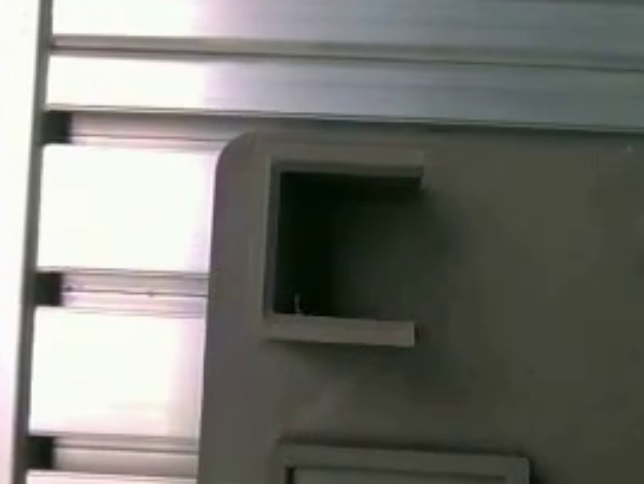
need distance point (278, 406) to the grey plastic tray at pixel (621, 458)
About 81 mm.

Guess how far the grey plastic tray at pixel (621, 458) is from the lens.
216 mm, roughly.

Work out how far point (278, 406) is from the camera's viewpoint.
About 222 mm from the camera.

Can you tell how far point (166, 34) is from the camera?
Looks like 237 mm.

Is distance camera to point (496, 418) smaller than 100 mm?
Nope

